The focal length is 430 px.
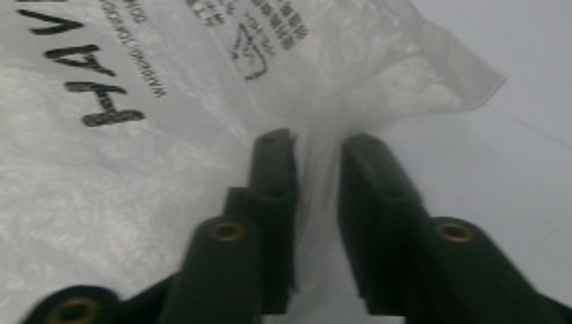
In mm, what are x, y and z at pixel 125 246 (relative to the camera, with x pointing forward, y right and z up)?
(129, -49, -26)

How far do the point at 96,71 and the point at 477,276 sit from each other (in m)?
0.150

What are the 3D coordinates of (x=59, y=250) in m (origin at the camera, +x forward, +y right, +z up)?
(0.123, -0.066, -0.026)

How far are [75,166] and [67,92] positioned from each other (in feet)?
0.100

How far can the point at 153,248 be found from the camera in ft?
0.428

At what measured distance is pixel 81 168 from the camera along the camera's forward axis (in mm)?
142

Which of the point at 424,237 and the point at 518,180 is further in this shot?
the point at 518,180

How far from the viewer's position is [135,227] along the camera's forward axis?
0.134m

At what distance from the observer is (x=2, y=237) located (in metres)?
0.121

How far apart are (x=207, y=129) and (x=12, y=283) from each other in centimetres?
7.7

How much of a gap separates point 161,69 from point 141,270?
7.9 cm

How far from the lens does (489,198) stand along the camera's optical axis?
165 millimetres

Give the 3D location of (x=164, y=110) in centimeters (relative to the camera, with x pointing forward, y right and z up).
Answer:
(15.9, -4.6, 2.0)

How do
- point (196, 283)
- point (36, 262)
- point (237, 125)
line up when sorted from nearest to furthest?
point (196, 283), point (36, 262), point (237, 125)

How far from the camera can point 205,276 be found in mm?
63

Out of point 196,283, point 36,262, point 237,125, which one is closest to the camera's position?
point 196,283

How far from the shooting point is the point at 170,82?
0.533ft

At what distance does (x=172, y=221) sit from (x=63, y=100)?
0.062 m

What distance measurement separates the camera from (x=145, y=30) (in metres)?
0.170

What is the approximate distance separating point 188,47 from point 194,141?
1.58 inches

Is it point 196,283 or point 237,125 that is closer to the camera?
point 196,283

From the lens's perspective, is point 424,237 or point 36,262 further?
point 36,262

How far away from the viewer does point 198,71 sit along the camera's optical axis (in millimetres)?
164
